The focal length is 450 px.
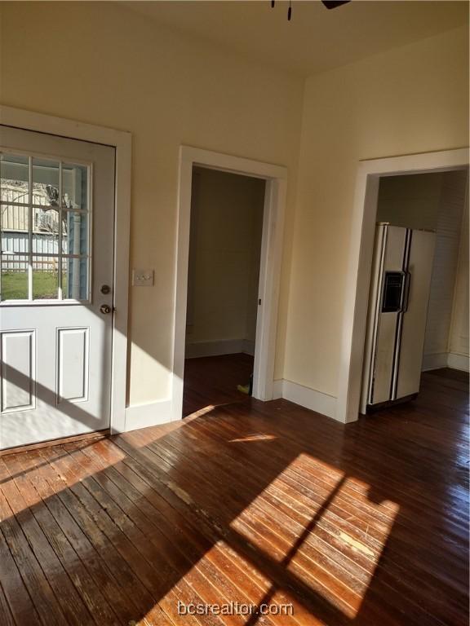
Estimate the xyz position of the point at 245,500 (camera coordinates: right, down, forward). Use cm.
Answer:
(6, 109, 262)

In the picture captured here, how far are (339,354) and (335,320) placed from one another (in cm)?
30

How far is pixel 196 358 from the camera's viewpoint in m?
5.98

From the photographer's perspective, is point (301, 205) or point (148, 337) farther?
point (301, 205)

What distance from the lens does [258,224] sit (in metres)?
6.28

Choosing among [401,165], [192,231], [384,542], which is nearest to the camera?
[384,542]

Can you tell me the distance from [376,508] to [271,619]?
1.08 metres

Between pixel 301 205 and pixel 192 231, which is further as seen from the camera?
pixel 192 231

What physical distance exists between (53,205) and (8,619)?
2280 mm

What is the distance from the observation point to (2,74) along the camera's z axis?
2.65m

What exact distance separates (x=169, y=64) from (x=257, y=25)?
2.27 feet

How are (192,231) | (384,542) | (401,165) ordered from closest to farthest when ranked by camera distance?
(384,542), (401,165), (192,231)

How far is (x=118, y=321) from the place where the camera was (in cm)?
330

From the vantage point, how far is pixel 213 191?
5910 millimetres

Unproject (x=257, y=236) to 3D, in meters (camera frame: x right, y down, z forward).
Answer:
(0.32, -1.07, 6.30)

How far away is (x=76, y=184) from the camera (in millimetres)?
3031

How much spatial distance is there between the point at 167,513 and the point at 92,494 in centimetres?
48

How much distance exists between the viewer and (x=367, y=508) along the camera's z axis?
103 inches

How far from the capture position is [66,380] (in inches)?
124

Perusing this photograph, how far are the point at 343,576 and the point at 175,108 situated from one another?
127 inches

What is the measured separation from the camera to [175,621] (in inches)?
69.1

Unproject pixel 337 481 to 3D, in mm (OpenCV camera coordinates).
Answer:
(666, 1097, 2918)

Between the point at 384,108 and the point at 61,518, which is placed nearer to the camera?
the point at 61,518
